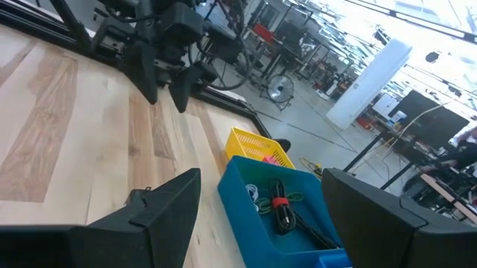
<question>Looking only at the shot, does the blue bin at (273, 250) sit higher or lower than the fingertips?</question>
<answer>Lower.</answer>
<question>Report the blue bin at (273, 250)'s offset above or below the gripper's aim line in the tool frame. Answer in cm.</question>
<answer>19 down</answer>
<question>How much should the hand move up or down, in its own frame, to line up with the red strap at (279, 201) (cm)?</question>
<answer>22 down</answer>
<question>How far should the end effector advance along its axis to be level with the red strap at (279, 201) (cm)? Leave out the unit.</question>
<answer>29</answer>
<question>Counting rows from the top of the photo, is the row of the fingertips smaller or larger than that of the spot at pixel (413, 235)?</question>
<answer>Smaller.</answer>
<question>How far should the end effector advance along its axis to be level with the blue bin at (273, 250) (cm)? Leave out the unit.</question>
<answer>14</answer>
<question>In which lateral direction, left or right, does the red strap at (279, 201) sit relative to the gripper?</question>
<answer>right</answer>
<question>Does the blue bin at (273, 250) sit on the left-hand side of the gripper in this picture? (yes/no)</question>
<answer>No.</answer>
